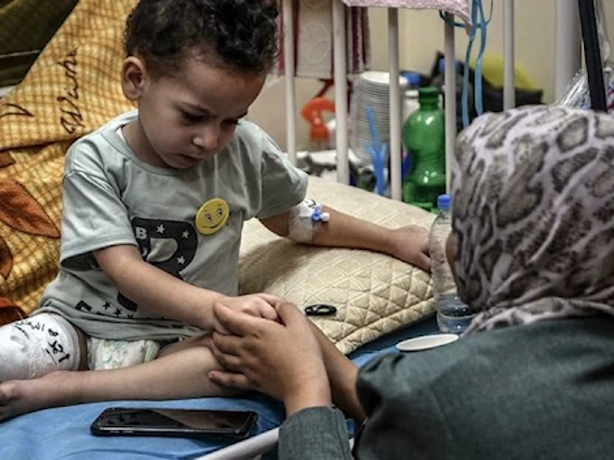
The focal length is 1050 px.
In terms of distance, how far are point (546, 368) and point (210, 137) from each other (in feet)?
2.11

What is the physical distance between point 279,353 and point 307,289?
39 cm

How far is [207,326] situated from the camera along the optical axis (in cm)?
135

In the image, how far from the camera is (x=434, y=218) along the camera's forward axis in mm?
1821

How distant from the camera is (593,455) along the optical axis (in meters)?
0.83

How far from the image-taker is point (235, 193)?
1.51 metres

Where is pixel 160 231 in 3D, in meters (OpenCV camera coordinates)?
(-0.20, 0.00, 1.44)

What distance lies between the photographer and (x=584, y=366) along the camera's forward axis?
2.78ft

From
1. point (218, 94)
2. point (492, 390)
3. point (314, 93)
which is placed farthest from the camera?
point (314, 93)

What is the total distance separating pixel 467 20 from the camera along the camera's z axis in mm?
1766

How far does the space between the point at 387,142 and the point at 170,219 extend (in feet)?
3.46

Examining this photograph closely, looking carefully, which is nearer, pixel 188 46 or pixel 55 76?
pixel 188 46

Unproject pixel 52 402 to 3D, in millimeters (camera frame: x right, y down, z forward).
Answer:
(-330, 224, 1373)

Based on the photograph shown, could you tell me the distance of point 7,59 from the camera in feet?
6.60

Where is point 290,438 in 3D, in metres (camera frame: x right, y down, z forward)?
(-0.02, 0.21, 1.04)

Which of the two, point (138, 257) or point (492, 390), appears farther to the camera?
point (138, 257)

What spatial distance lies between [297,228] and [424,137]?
2.12 feet

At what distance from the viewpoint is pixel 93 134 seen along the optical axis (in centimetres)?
144

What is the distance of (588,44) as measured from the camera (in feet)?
4.56

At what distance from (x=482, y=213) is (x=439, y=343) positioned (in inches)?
24.4

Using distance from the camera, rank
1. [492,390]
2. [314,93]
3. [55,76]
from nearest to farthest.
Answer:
[492,390], [55,76], [314,93]

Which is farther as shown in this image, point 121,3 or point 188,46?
point 121,3

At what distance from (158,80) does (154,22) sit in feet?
0.24
